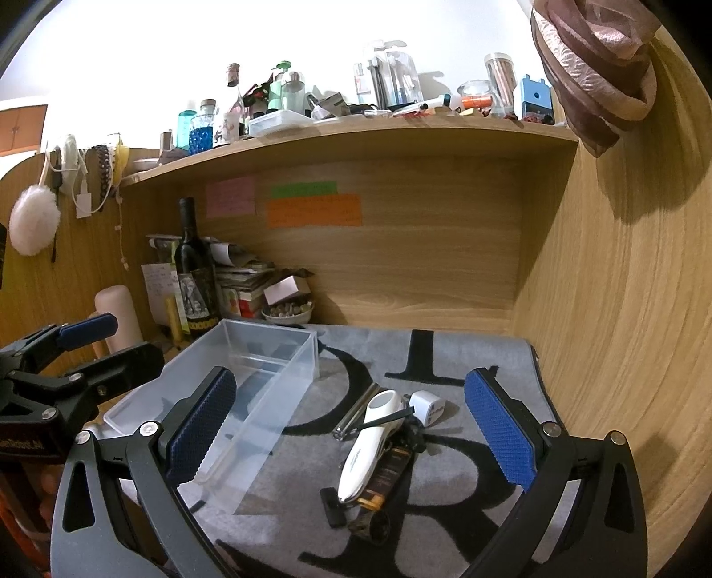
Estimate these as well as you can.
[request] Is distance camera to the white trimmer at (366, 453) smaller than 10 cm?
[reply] No
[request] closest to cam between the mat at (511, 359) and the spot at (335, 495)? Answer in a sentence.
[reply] I'd say the spot at (335, 495).
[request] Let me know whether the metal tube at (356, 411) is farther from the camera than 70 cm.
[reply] No
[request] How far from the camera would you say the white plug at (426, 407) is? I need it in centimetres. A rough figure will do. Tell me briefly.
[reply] Roughly 28 cm from the viewpoint.
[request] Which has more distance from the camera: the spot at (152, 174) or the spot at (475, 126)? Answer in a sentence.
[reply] The spot at (152, 174) sits farther back.
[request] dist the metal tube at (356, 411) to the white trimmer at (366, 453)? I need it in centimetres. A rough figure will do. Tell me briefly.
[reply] Roughly 8 cm.
